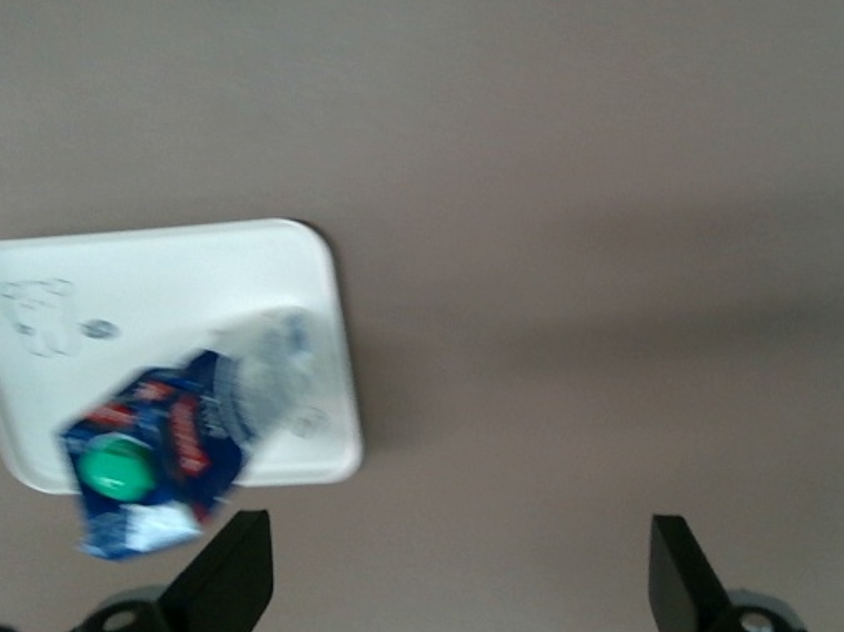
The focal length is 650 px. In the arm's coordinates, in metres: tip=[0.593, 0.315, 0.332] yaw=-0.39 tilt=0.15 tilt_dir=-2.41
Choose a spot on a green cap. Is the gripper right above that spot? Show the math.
Green cap: at (115, 469)
Where the gripper would land: (519, 267)
Offset right in the picture ≈ -0.201 m
Offset up in the picture ≈ -0.069 m
Picture right, in the arm's axes = (cos(yaw), sin(yaw)) = (cos(-0.39), sin(-0.39)) = (0.925, -0.380)
Picture up, in the arm's axes = (-sin(yaw), cos(yaw)) = (0.380, 0.925)
Move = offset right · picture right + offset up · picture up = -0.201 · (0.925, -0.380) + (-0.069) · (0.380, 0.925) = (-0.212, 0.013) m
Target = tip + move = (0.593, 0.315) + (-0.212, 0.013) = (0.381, 0.328) m
Length of the move = √((-0.212)² + 0.013²) = 0.212 m
Lined up (within 0.02 m)? 0.212 ≥ 0.02, so no
